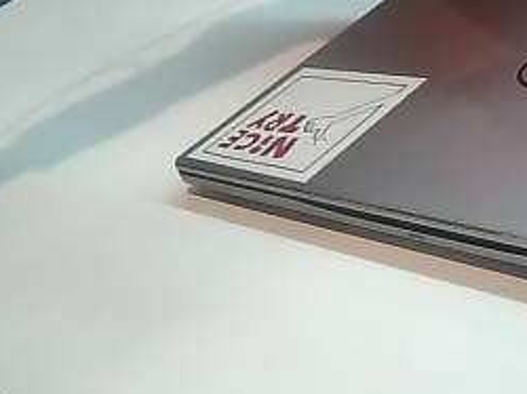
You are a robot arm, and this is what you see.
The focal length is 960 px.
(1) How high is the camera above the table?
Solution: approximately 22.1 centimeters
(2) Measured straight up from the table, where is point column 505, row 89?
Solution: approximately 2.0 centimeters
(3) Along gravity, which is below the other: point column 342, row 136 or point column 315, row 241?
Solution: point column 315, row 241
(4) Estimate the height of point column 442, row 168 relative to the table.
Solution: approximately 2.0 centimeters
